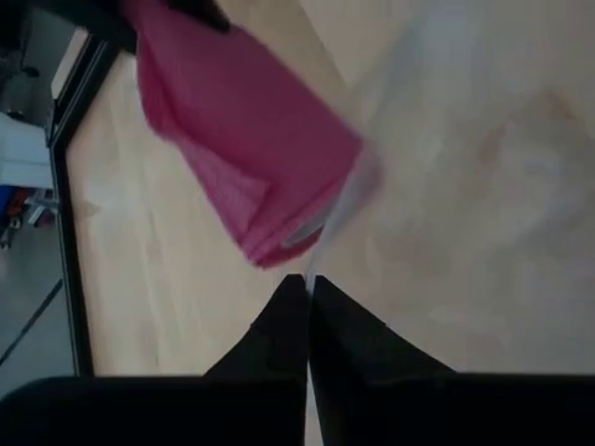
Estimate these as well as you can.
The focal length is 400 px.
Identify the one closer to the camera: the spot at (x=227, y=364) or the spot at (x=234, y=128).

The spot at (x=227, y=364)

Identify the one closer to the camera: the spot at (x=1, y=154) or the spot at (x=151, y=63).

The spot at (x=151, y=63)

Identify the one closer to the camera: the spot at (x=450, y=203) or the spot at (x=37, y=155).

The spot at (x=450, y=203)

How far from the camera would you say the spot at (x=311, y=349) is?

Roughly 8.7 cm

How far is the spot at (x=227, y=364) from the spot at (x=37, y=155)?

Roughly 285.1 cm

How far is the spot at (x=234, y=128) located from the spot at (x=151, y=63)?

Roughly 3.5 cm

